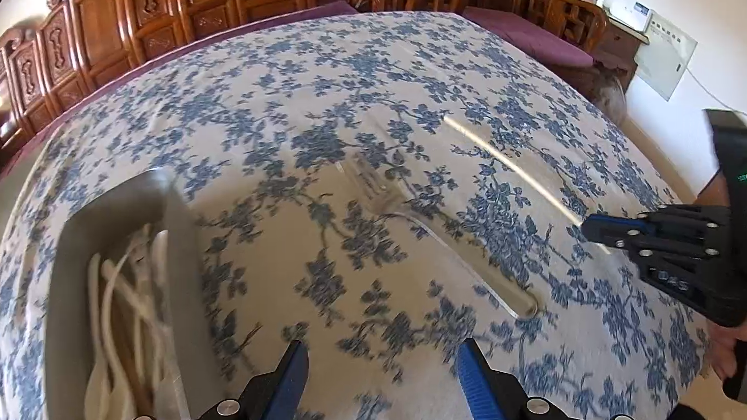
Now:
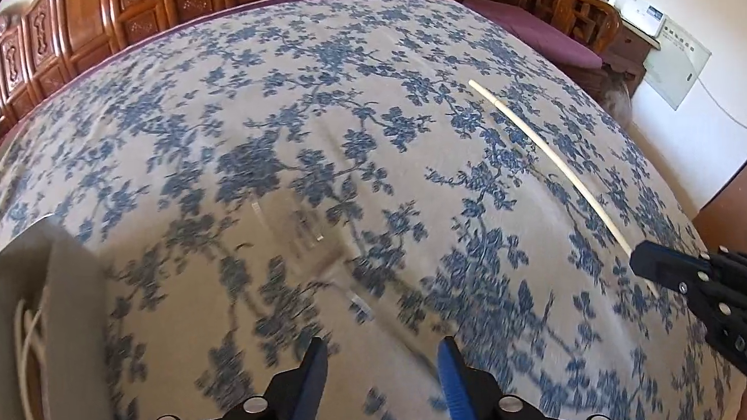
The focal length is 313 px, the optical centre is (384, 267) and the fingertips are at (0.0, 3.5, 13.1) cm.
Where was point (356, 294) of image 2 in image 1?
[416, 219]
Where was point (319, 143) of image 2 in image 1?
[370, 128]
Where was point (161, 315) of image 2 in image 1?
[258, 245]
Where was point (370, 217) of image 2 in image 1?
[416, 175]
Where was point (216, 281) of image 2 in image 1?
[307, 218]
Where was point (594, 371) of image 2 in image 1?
[590, 278]
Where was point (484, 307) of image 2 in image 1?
[502, 230]
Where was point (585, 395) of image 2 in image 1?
[585, 294]
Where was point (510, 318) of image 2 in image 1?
[521, 237]
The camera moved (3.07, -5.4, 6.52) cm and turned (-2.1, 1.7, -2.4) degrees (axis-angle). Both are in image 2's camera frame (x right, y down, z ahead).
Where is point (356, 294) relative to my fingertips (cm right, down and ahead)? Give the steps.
Match in image 1: (416, 219)
Lens distortion: small
With the camera's turn undone = (416, 219) rotated by (2.1, -1.7, 2.4) degrees = (409, 209)
Parallax in y = 209 - 294 = -85 px
Pixels from centre = 209 - 267 = -58 px
Depth = (focal length × move down - pixels from centre × move ahead) / parallax = (313 × (-5.4) - (-58) × 6.52) / (-85) = (-1690.2 - (-378.16)) / (-85) = -1312.04 / (-85) = 15.4 cm
Right of the camera = (x - centre x) × depth / focal length = (356 - 384) × 15.4 / 313 = -1.4 cm
Down from the camera = (y - centre y) × depth / focal length = (294 - 267) × 15.4 / 313 = 1.3 cm
From the fingertips = (right, down, depth) - fingertips = (-1.4, 1.3, 15.4) - (0.0, 3.5, 13.1) = (-1.4, -2.2, 2.3) cm
Would the fingertips close on that exact spot? no
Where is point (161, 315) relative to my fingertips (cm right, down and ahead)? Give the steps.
Match in image 1: (258, 245)
Lens distortion: too large to triangulate
Depth by eye ≈ 14.2 cm
Right of the camera ≈ -12.5 cm
Down from the camera ≈ 2.7 cm
From the fingertips = (right, down, depth) - fingertips = (-12.5, 2.7, 14.2) - (0.0, 3.5, 13.1) = (-12.5, -0.8, 1.1) cm
Would the fingertips close on that exact spot? no
